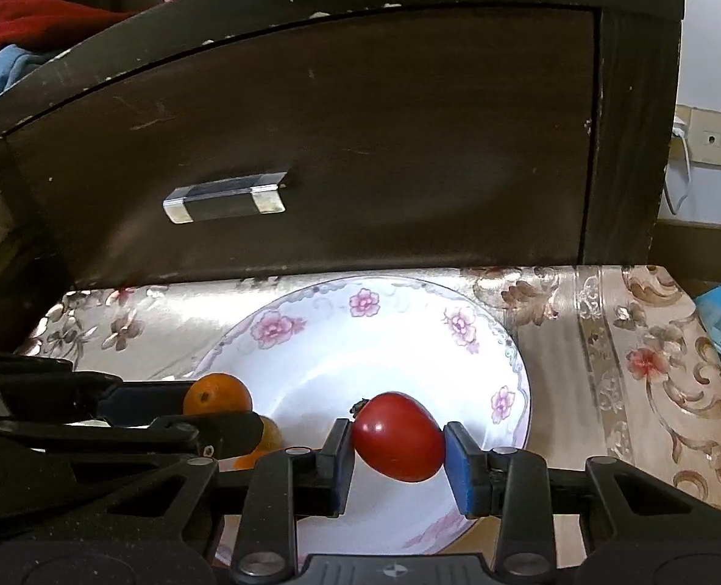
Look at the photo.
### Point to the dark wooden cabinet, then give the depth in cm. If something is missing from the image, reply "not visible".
[365, 136], 25.0cm

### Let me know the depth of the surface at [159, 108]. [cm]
26.0

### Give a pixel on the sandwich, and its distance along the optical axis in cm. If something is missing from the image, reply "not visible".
not visible

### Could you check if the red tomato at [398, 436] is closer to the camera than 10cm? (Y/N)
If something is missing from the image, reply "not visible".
N

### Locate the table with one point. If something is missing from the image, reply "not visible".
[639, 355]

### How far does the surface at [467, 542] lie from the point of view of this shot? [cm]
17.4

